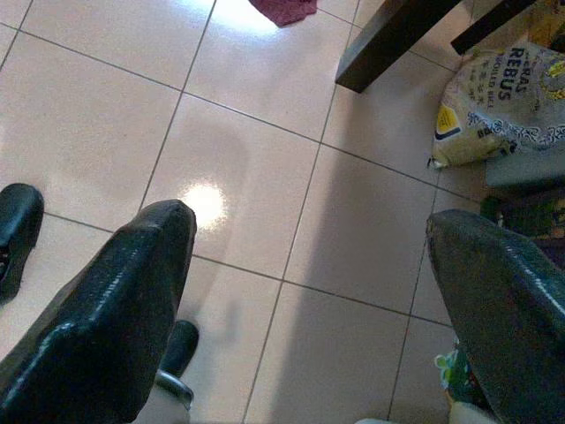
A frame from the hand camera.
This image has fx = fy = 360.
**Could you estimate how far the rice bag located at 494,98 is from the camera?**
about 68.8 centimetres

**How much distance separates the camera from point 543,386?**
about 6.0 centimetres

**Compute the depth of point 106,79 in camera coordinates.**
about 65.3 centimetres

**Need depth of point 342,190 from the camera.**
about 74.1 centimetres

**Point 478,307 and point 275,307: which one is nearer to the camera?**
point 478,307

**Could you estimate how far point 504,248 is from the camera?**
about 7.0 centimetres

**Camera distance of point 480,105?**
about 70.9 centimetres

